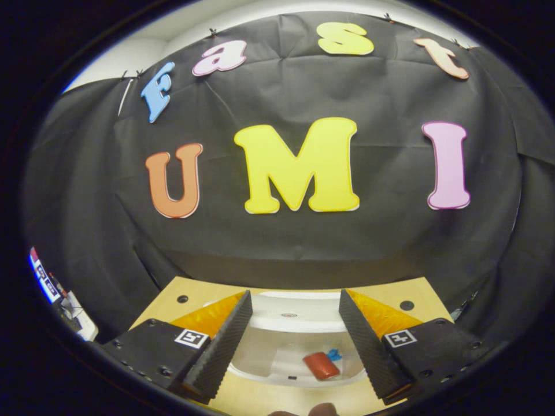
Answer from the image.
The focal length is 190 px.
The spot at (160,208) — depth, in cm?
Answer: Approx. 65.1 cm.
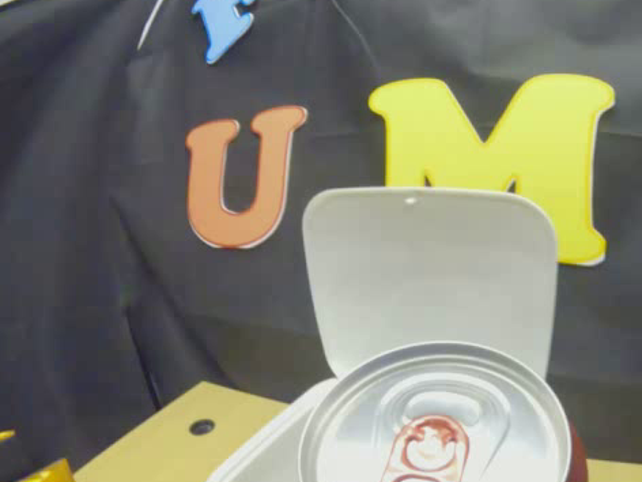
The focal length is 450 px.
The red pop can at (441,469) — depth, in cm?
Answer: Approx. 8.2 cm.
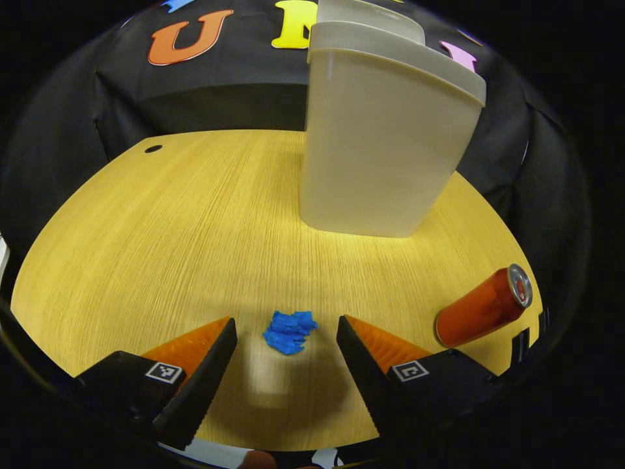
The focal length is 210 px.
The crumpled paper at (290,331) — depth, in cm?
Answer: Approx. 14.4 cm.
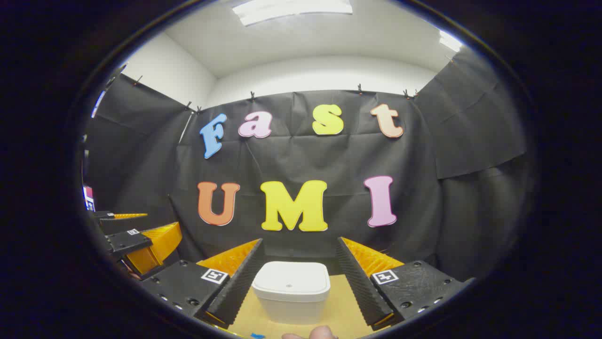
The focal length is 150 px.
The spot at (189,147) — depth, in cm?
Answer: Approx. 87.9 cm.
